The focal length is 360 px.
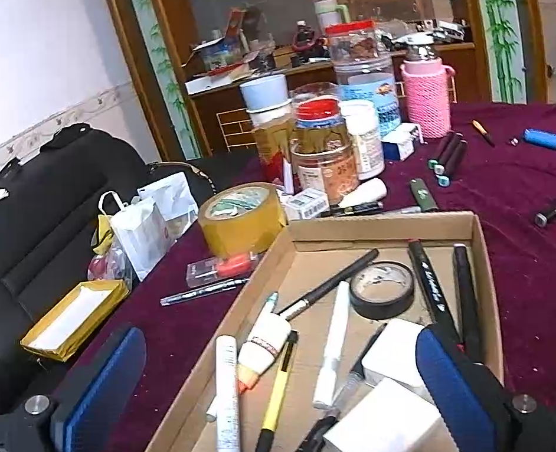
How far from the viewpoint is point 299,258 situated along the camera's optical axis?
405mm

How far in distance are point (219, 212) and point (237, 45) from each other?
1146 mm

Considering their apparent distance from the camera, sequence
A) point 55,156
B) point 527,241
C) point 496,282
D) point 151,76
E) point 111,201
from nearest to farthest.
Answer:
point 496,282 < point 527,241 < point 111,201 < point 55,156 < point 151,76

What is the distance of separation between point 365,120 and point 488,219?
225 mm

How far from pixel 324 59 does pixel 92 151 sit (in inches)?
38.78

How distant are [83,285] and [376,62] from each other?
103.9 centimetres

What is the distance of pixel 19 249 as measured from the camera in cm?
93.7

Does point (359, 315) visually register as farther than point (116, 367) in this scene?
Yes

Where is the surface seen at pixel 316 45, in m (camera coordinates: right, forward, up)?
(0.147, 1.262, 0.688)

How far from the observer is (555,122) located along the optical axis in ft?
1.787

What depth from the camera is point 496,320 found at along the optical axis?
20.8 centimetres

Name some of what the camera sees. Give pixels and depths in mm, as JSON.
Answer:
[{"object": "pink bottle", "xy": [426, 99], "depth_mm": 564}, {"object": "yellow tape roll", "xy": [242, 217], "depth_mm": 423}, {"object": "black tape roll", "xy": [382, 291], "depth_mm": 306}, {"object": "white charger", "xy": [380, 435], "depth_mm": 178}, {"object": "white tube", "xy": [228, 423], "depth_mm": 218}, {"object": "cardboard tray", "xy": [484, 276], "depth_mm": 257}]

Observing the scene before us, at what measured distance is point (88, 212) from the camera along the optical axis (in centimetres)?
120.7

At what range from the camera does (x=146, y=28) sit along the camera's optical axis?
4.896 feet

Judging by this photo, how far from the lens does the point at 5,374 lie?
74.3 centimetres

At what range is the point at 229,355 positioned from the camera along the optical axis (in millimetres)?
265

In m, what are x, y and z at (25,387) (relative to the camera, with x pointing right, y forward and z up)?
(-0.733, 0.790, -0.469)

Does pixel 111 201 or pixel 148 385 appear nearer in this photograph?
pixel 148 385
